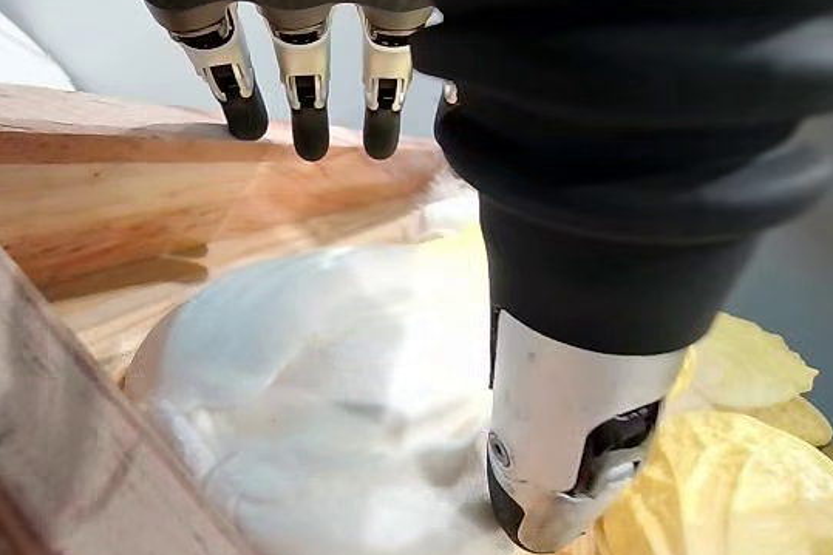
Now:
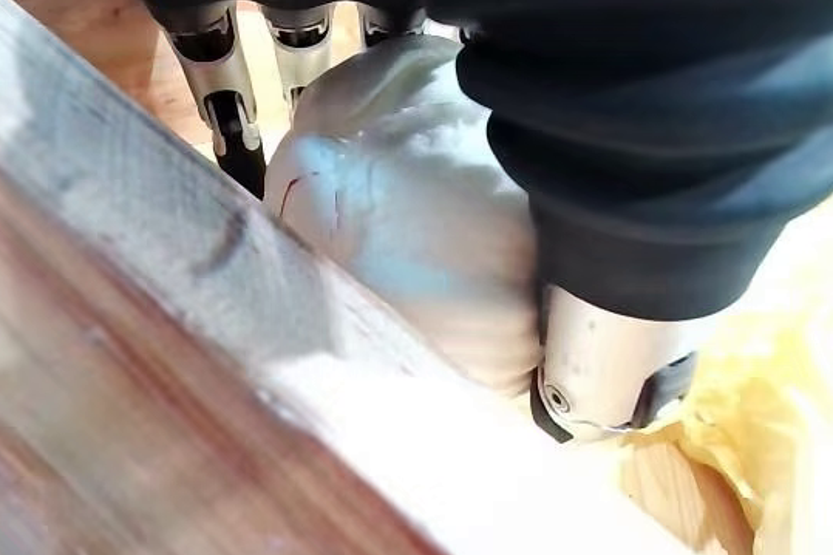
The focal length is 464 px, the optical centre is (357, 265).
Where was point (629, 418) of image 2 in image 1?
on the gripper
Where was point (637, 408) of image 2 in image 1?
on the gripper
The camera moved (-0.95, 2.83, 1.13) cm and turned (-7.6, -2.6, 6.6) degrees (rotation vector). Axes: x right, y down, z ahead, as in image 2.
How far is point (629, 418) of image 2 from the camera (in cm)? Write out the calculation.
Match in image 1: it moves with the camera, so can't triangulate
Estimated depth: about 7.7 cm
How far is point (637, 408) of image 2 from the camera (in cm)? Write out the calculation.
Match in image 1: it moves with the camera, so can't triangulate
Estimated depth: about 7.5 cm
